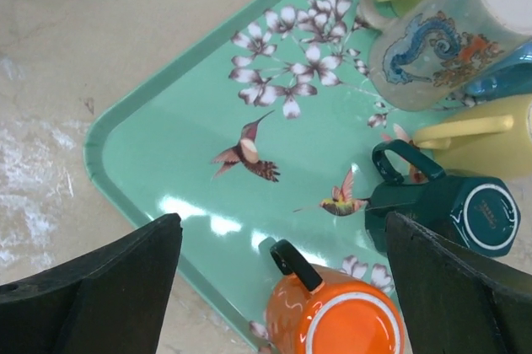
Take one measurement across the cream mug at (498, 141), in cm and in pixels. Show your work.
Real size ≈ 7.1 cm
Endpoints: (485, 104), (511, 178)
Apparent size = sqrt((511 - 485)^2 + (178 - 104)^2) = 78 px
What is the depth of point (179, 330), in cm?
30.4
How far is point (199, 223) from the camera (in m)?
0.317
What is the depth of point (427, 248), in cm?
10.9
